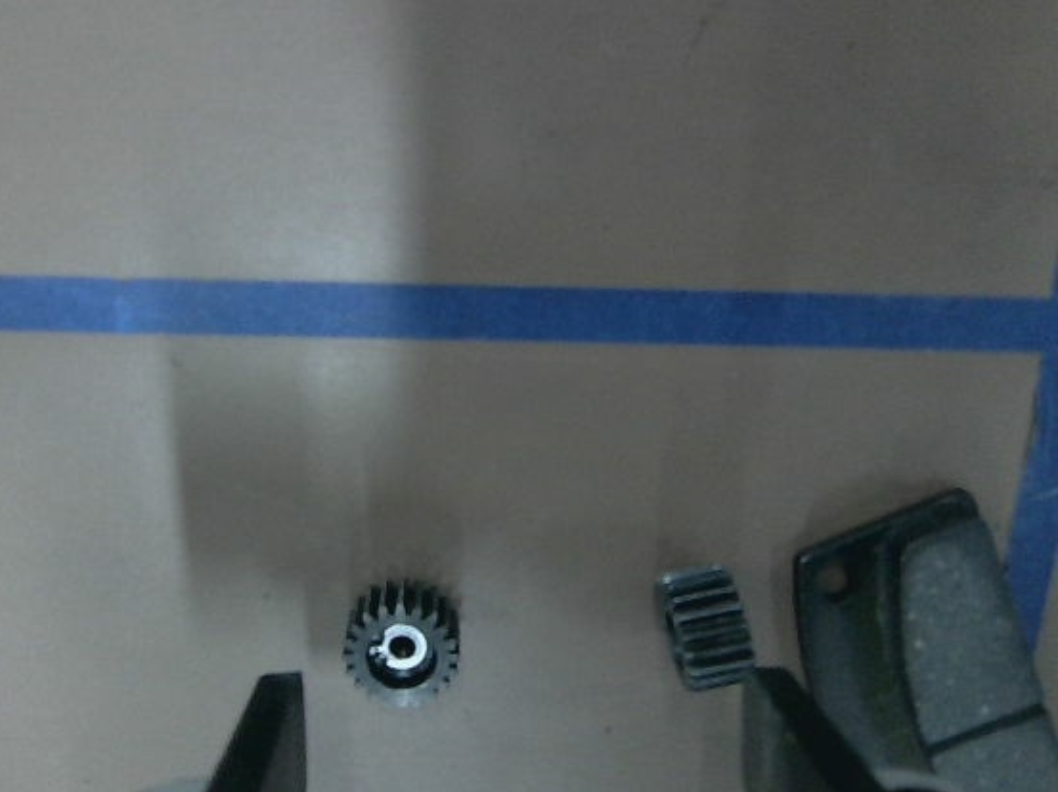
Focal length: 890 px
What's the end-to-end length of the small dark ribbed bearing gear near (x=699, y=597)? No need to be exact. It measures roughly 1 inch.
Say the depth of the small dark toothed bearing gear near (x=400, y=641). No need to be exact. About 7 inches.
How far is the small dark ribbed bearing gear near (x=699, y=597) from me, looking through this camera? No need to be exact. It's roughly 7 inches from the lens.
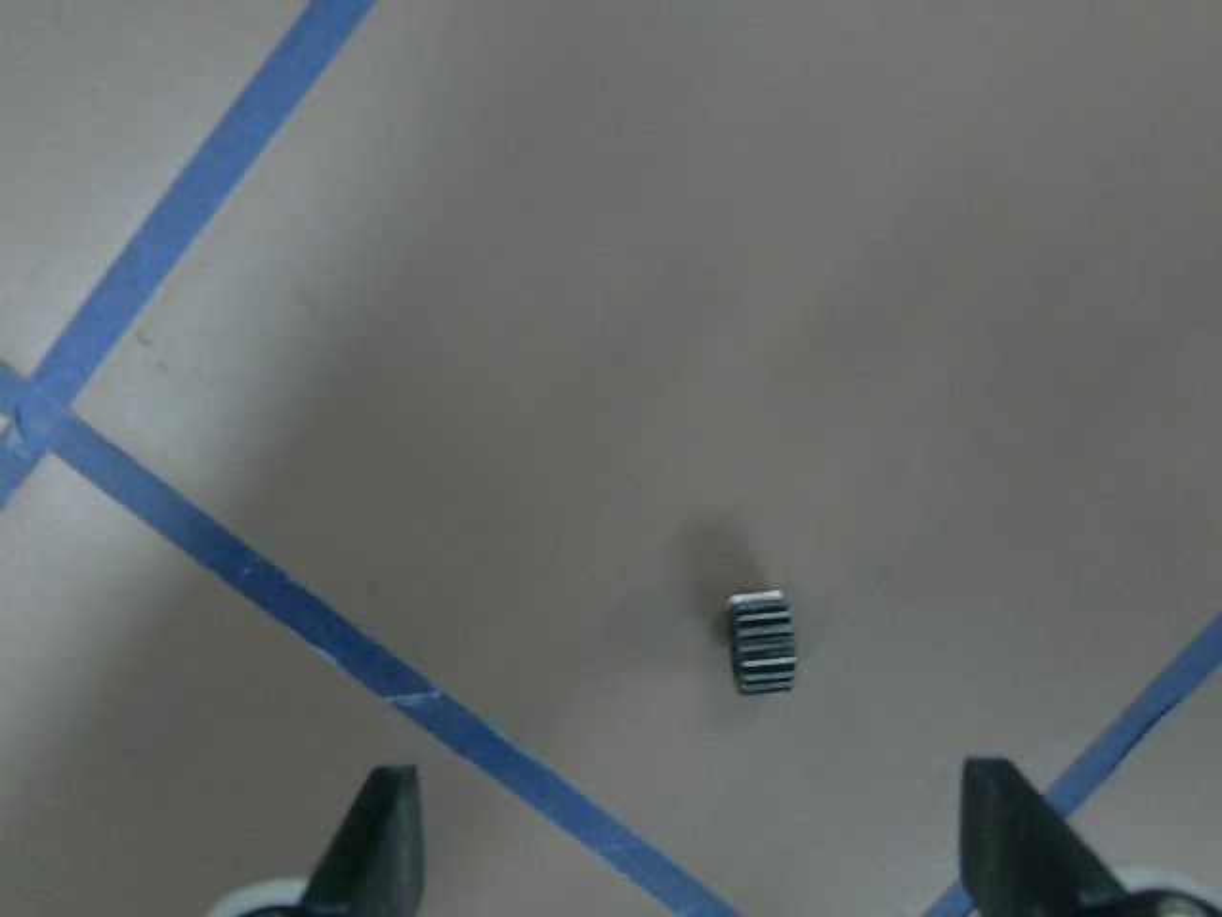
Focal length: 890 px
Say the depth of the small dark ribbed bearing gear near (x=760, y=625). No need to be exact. About 8 inches.
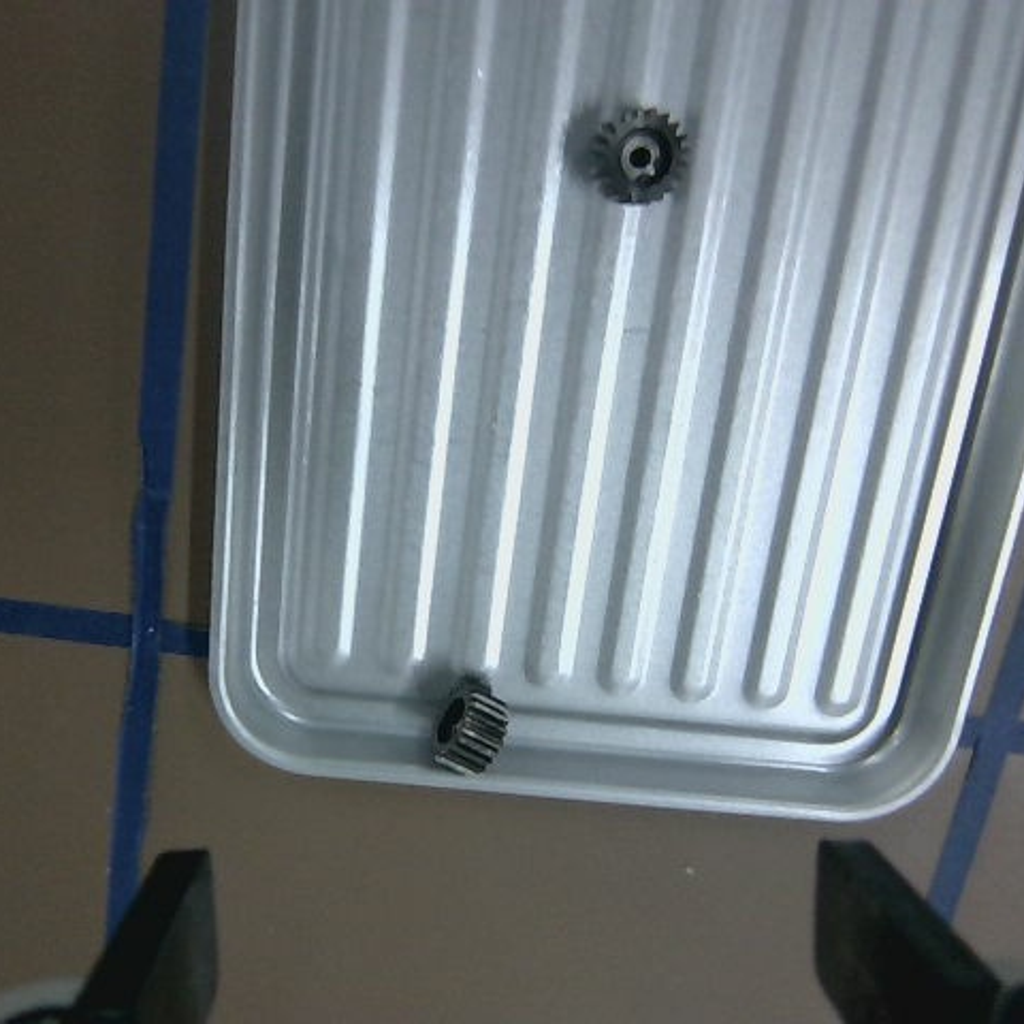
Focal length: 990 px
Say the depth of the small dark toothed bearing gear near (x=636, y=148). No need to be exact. About 9 inches.
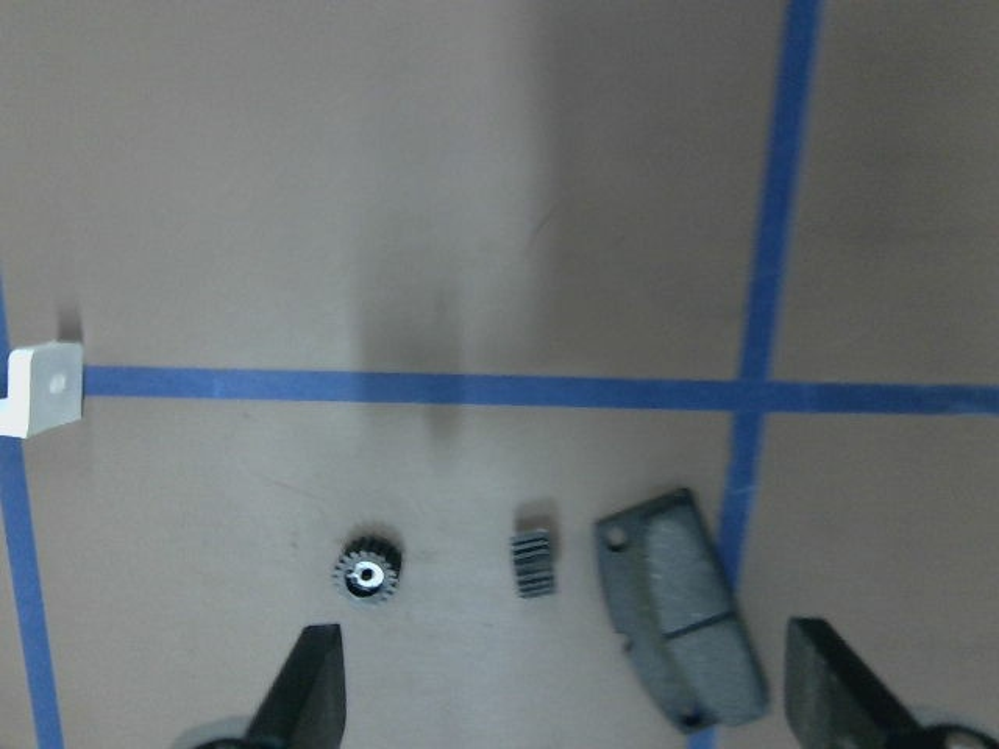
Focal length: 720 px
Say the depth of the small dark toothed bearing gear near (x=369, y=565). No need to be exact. About 11 inches.
